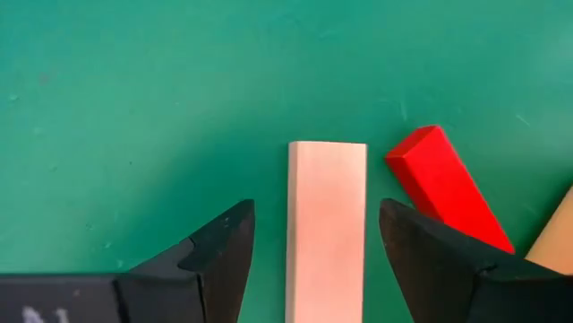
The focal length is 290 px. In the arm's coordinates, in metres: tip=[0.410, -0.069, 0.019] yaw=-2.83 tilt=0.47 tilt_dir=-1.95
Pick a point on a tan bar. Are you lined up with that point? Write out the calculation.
Tan bar: pixel (327, 223)
Spot straight below the gripper: (313, 213)
Offset right in the image ~ 0.006 m
Offset up in the image ~ -0.004 m
Image right, in the arm's axes = (cos(yaw), sin(yaw)) = (cos(-2.83), sin(-2.83)) = (-0.952, -0.307)
Image up, in the arm's axes = (-sin(yaw), cos(yaw)) = (0.307, -0.952)
Move = offset right * image right + offset up * image up = 0.006 * (-0.952, -0.307) + (-0.004) * (0.307, -0.952) = (-0.007, 0.002) m
Target = tip + move = (0.410, -0.069) + (-0.007, 0.002) = (0.403, -0.067) m
Distance to move = sqrt((-0.007)**2 + 0.002**2) = 0.007 m
Lined up (within 0.02 m)? 0.007 < 0.02, so yes
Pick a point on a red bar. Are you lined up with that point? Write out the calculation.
Red bar: pixel (444, 183)
Spot straight below the gripper: (313, 213)
Offset right in the image ~ 0.061 m
Offset up in the image ~ 0.011 m
Image right, in the arm's axes = (cos(yaw), sin(yaw)) = (cos(-2.83), sin(-2.83)) = (-0.952, -0.307)
Image up, in the arm's axes = (-sin(yaw), cos(yaw)) = (0.307, -0.952)
Move = offset right * image right + offset up * image up = 0.061 * (-0.952, -0.307) + 0.011 * (0.307, -0.952) = (-0.055, -0.029) m
Target = tip + move = (0.410, -0.069) + (-0.055, -0.029) = (0.355, -0.098) m
Distance to move = sqrt((-0.055)**2 + (-0.029)**2) = 0.062 m
Lined up (within 0.02 m)? 0.062 >= 0.02, so no
